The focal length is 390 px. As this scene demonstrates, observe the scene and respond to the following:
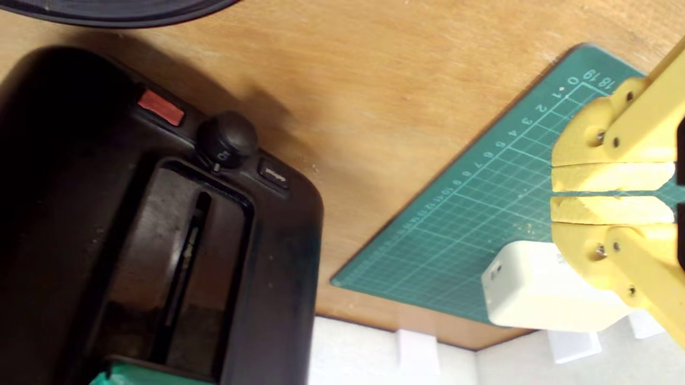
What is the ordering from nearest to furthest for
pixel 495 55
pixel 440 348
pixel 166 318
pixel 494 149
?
pixel 166 318
pixel 495 55
pixel 494 149
pixel 440 348

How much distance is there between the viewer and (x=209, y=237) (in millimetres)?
266

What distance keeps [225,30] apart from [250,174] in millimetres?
106

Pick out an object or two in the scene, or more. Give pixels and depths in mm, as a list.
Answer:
- toaster [278, 224]: 308 mm

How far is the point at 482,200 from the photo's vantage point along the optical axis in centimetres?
41.3

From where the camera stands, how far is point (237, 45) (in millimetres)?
302

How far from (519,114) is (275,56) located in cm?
19.9

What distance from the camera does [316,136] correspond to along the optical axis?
0.367 meters

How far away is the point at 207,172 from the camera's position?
281mm

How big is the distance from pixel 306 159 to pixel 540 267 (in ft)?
0.932

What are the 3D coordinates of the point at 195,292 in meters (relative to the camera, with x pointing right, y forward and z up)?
(-0.083, 0.244, -0.057)

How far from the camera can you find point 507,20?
0.266 metres

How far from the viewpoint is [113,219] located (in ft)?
0.754

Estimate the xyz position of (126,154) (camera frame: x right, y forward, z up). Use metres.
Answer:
(-0.127, 0.250, 0.027)

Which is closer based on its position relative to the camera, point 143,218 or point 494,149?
point 143,218

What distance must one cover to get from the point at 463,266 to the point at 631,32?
0.330 metres

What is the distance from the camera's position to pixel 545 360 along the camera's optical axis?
64.1 cm

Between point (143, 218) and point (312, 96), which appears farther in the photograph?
point (312, 96)
